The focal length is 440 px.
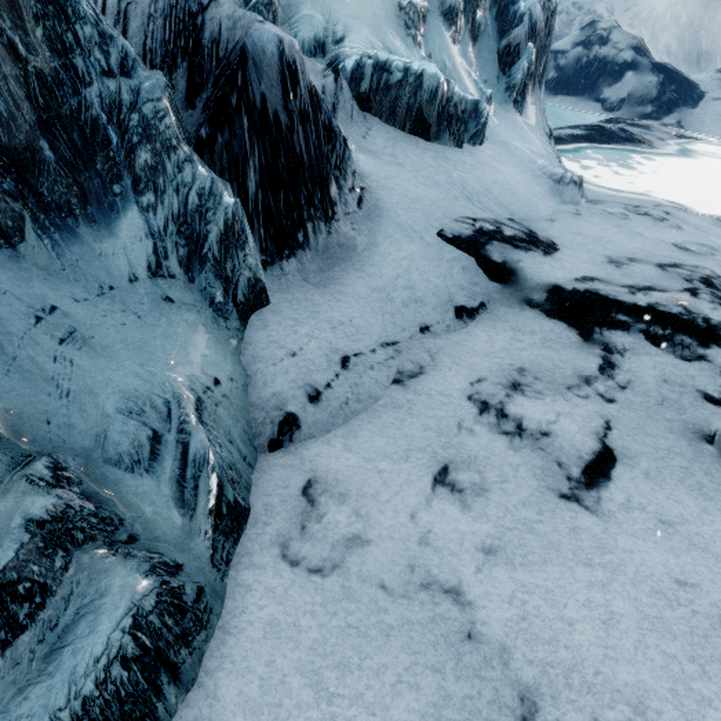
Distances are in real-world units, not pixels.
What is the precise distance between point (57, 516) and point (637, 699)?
151 inches

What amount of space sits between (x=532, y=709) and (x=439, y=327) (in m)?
4.26

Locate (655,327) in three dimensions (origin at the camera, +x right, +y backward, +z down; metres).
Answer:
(4.22, -6.16, -0.48)

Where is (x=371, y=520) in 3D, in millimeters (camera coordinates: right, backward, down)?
(102, -3875, 1374)

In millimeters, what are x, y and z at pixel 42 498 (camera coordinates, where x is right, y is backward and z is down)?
(-1723, -2480, 741)

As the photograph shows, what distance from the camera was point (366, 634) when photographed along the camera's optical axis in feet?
10.6

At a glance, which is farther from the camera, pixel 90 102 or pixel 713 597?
pixel 90 102

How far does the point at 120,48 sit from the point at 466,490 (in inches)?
206

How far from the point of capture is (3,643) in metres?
2.34

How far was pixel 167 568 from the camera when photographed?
291 cm

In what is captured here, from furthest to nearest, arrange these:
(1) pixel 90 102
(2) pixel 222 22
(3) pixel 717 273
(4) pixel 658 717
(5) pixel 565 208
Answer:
1. (5) pixel 565 208
2. (3) pixel 717 273
3. (2) pixel 222 22
4. (1) pixel 90 102
5. (4) pixel 658 717

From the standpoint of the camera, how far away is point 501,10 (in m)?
14.2

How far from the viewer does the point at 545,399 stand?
5.09m

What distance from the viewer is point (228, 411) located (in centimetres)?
410

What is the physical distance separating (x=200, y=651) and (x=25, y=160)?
3.96 metres

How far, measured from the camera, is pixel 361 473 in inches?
167

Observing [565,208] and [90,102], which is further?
[565,208]

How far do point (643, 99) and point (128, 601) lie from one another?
45368mm

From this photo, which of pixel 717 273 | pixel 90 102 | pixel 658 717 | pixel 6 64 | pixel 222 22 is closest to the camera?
pixel 658 717

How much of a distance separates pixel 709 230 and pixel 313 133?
11.1m

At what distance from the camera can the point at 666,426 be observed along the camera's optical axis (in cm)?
493

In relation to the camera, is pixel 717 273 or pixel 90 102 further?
pixel 717 273

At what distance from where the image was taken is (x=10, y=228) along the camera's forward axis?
3504 millimetres
